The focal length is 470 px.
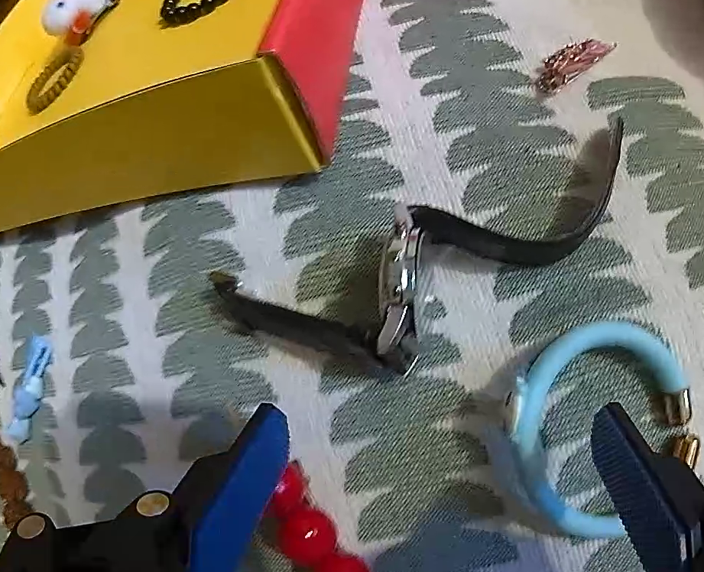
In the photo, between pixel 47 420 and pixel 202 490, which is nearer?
pixel 202 490

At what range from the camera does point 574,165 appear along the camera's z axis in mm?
150

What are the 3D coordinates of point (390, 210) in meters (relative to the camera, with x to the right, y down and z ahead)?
(0.013, -0.026, 0.163)

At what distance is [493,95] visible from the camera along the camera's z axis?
16.7cm

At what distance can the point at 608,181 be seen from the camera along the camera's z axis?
143 millimetres

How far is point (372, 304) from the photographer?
15.5 cm

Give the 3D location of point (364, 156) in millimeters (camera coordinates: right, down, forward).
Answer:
(4, -47, 169)

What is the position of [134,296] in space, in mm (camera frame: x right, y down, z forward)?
(-92, 4, 186)

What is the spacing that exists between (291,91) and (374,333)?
2.87 inches

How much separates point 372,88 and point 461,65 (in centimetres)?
3.7

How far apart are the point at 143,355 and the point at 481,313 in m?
0.132

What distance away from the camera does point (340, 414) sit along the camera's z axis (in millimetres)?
149

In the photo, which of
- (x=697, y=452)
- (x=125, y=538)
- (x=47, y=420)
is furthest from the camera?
(x=47, y=420)

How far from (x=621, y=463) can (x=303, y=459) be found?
0.100 meters

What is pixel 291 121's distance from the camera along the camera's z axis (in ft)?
0.454

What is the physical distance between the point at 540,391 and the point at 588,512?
0.045 m

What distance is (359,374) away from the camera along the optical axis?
0.495 feet

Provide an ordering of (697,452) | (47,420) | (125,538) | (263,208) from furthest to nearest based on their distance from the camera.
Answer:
(47,420) → (263,208) → (697,452) → (125,538)

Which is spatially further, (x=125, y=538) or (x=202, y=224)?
(x=202, y=224)

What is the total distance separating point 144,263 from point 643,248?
0.626ft

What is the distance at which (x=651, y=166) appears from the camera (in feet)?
0.474

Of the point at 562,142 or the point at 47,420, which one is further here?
the point at 47,420

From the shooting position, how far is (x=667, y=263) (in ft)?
0.432
